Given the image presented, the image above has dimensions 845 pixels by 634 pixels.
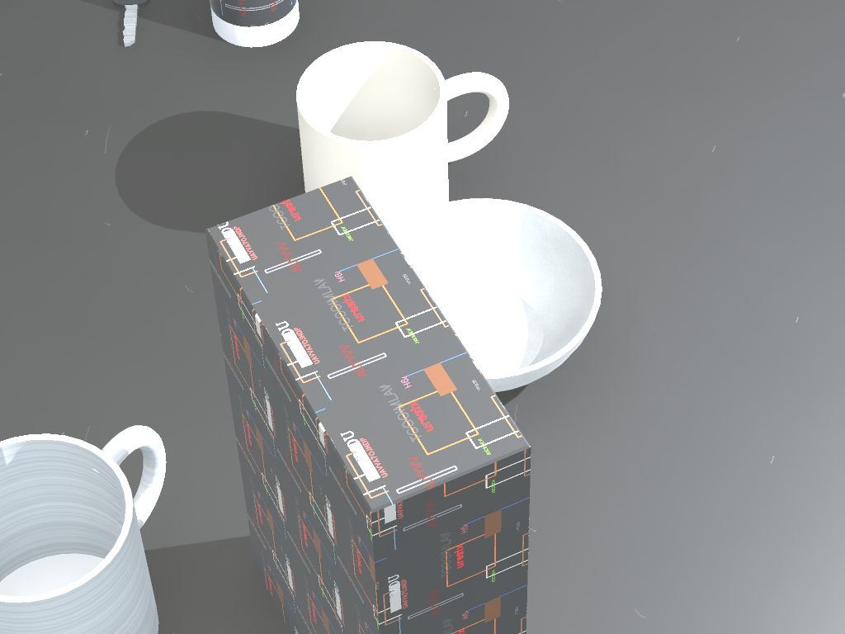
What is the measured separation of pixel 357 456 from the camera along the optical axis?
28.27 inches

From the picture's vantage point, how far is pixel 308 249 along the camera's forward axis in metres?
0.780

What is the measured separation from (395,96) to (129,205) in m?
0.150

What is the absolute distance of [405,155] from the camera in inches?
40.65

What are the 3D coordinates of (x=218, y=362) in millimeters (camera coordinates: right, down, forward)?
(-99, 22, 1036)

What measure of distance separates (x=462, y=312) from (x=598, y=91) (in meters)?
0.176

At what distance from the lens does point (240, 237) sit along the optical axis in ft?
2.573

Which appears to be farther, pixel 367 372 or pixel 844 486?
pixel 844 486

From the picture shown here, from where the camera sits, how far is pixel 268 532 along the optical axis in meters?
0.895

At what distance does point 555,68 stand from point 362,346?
451mm

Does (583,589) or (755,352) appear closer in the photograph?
(583,589)

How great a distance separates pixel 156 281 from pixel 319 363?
0.342 meters

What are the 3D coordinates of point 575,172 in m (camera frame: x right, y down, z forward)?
(0.080, -0.076, 1.114)

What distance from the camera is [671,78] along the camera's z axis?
1158 millimetres

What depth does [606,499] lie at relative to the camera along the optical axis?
3.209 feet

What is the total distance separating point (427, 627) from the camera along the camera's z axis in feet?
2.534
